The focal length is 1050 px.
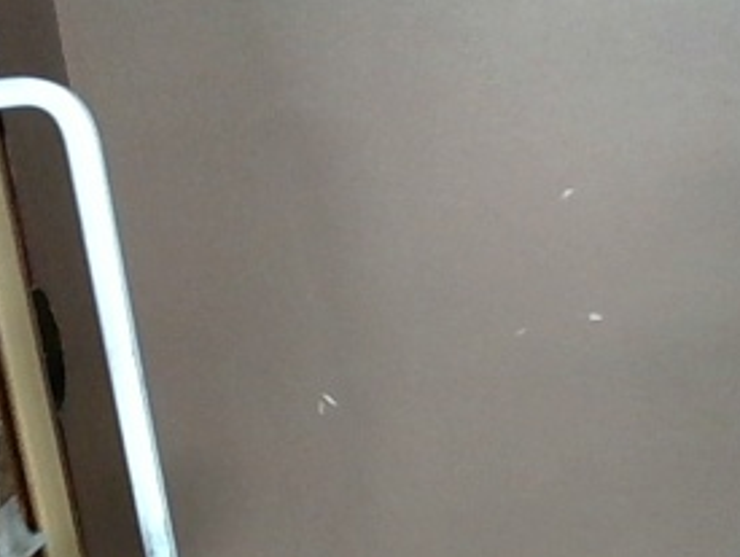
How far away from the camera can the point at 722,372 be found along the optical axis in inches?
18.20

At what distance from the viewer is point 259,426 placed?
45.3 centimetres

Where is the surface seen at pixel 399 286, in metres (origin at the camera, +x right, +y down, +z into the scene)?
(0.012, 0.004, 0.447)

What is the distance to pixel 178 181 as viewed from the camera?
434 millimetres

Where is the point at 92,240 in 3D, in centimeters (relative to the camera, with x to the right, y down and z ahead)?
(-7.5, -1.0, 27.9)

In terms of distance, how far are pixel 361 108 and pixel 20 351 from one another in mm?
198

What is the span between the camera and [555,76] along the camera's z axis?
0.437m

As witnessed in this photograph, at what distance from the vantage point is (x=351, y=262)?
17.48 inches

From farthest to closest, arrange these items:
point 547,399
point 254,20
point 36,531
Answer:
point 547,399 → point 254,20 → point 36,531

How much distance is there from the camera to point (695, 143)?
1.460ft

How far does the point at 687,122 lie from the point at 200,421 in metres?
0.243

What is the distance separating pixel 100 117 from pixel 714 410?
0.964 feet

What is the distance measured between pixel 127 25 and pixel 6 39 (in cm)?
9.4

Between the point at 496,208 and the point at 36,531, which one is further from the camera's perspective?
the point at 496,208

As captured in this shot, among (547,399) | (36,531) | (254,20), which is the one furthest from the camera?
(547,399)

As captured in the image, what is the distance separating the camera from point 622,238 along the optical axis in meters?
0.450

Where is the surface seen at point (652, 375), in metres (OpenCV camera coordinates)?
(0.124, 0.043, 0.461)

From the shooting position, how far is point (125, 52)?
0.424 metres

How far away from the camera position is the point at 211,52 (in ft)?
1.399

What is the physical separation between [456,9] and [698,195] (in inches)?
5.10

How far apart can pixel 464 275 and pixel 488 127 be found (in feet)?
0.207

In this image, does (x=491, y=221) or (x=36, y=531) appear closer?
(x=36, y=531)

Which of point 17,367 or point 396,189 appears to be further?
point 396,189
